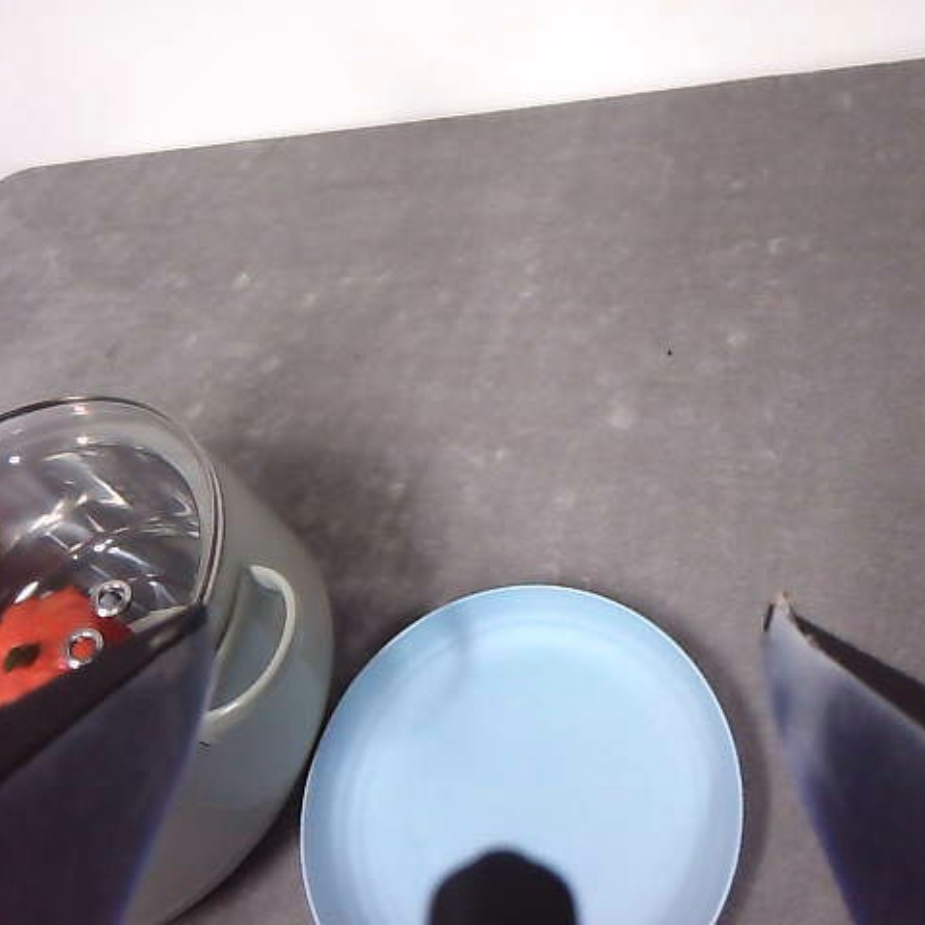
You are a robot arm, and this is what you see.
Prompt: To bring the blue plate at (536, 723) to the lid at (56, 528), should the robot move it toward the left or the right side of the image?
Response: left

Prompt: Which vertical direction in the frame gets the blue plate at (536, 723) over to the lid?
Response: up

